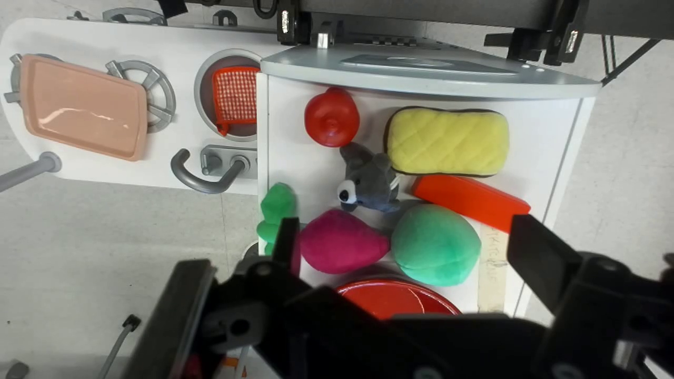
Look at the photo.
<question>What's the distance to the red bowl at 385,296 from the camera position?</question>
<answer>0.373 meters</answer>
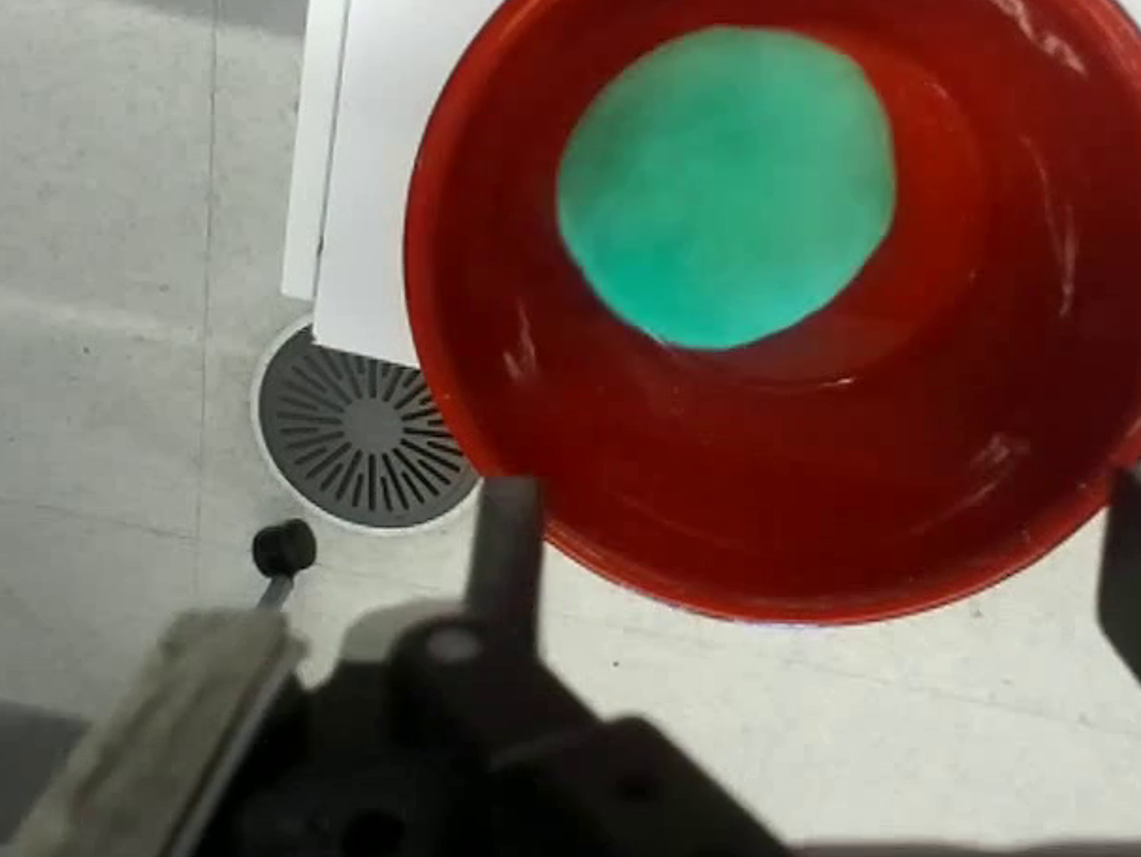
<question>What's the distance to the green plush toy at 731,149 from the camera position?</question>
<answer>0.327 meters</answer>
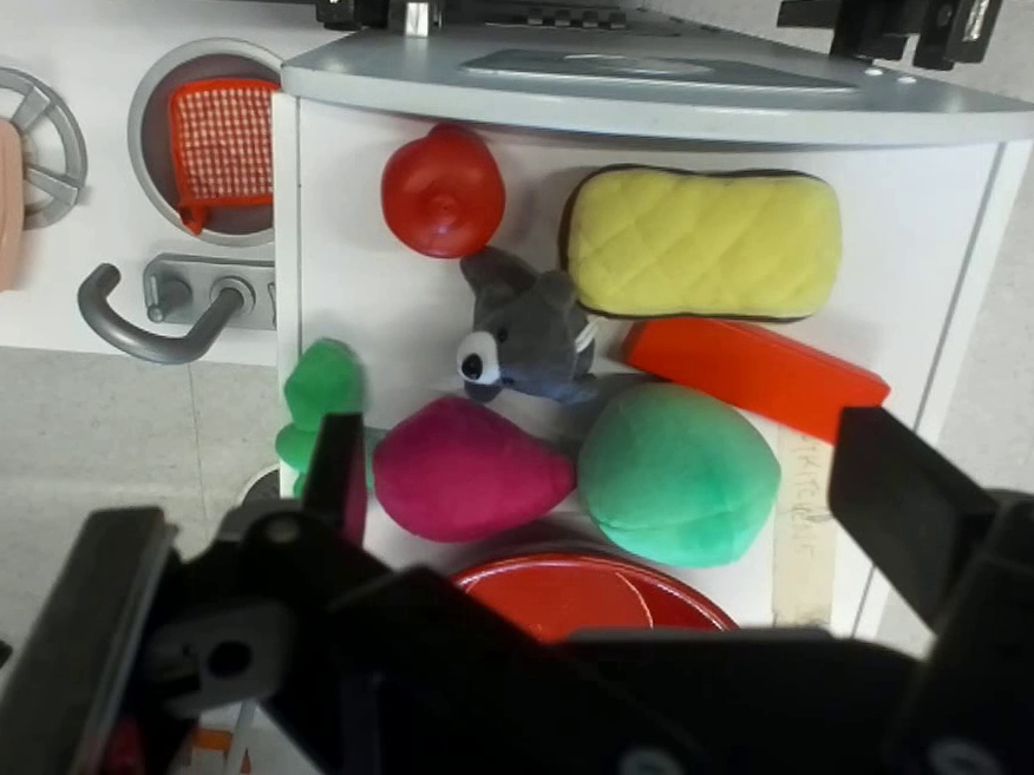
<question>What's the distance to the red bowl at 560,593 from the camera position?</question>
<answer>0.375 meters</answer>
